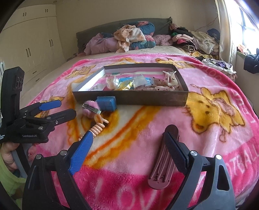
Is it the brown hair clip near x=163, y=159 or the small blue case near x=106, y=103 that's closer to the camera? The brown hair clip
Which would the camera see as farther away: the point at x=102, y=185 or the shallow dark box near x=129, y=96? The shallow dark box near x=129, y=96
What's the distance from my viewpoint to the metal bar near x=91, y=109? Approximately 19.5 cm
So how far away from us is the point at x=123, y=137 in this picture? Approximately 17.4 cm
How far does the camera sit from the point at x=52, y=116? Approximately 11.2 cm
